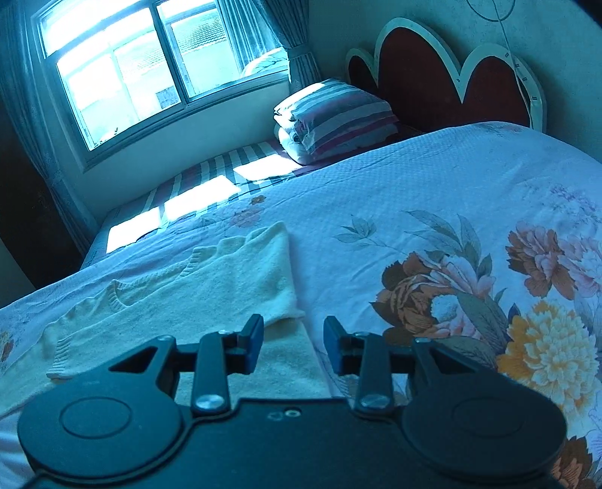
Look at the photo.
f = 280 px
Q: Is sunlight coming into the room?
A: Yes, through the window.
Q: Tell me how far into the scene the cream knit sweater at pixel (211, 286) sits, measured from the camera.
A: 31 centimeters
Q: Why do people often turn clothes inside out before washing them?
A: It helps protect the outer side from fading and wear.
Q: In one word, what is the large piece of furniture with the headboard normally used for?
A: Sleeping
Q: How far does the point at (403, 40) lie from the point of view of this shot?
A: 93 centimeters
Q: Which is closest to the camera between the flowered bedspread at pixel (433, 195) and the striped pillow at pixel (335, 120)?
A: The flowered bedspread
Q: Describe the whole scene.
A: A bedroom is seen from a tilted angle, with a pale sweater laid on a bed covered in a floral spread. Behind it are a striped surface with folded striped bedding, a curtained window and a dark red headboard with a pale scalloped edge. The dark jaws of a gripper show at the bottom.
